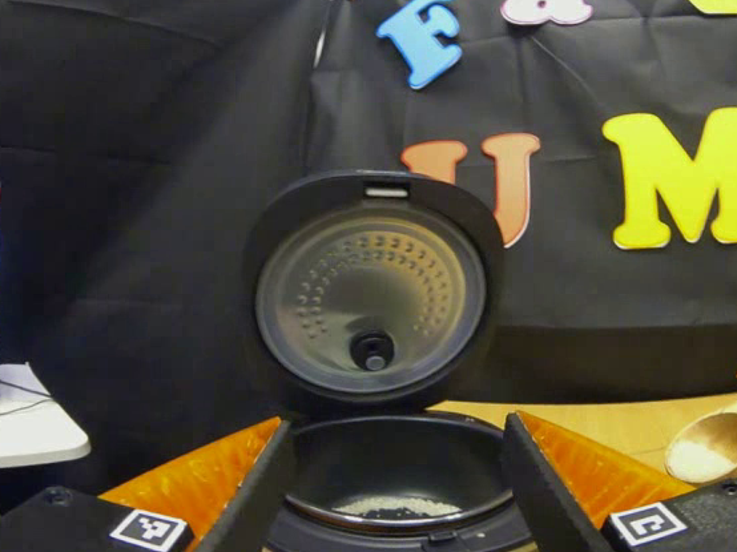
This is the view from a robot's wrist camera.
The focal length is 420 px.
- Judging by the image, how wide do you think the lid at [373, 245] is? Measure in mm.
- I'd estimate 201 millimetres.
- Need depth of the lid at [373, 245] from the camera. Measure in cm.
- Maybe 31.6 centimetres.
